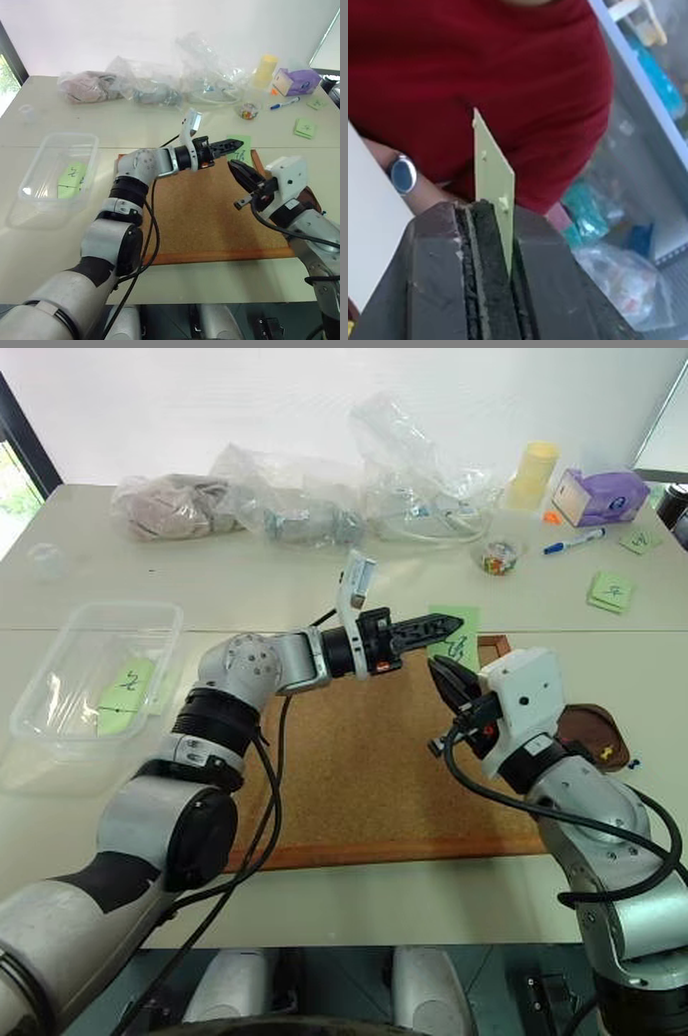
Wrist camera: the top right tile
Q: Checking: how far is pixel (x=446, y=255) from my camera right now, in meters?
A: Roughly 0.074 meters.
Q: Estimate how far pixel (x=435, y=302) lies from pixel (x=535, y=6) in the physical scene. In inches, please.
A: About 26.4 inches apart.
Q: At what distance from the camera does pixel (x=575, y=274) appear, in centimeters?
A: Roughly 7.5 centimeters from the viewpoint.
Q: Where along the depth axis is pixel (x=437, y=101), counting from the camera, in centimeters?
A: Roughly 71.4 centimeters from the viewpoint.
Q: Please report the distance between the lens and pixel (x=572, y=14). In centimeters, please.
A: Maybe 72.6 centimeters.
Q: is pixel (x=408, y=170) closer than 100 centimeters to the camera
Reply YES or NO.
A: YES
